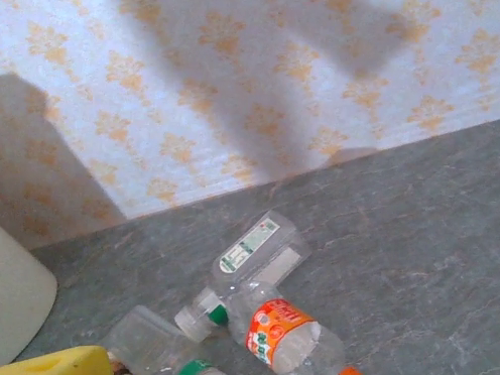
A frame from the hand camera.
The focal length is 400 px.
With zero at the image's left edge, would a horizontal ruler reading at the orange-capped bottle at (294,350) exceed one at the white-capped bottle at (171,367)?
yes
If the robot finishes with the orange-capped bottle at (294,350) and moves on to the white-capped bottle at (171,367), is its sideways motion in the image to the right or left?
left
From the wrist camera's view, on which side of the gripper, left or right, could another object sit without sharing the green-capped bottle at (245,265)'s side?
right
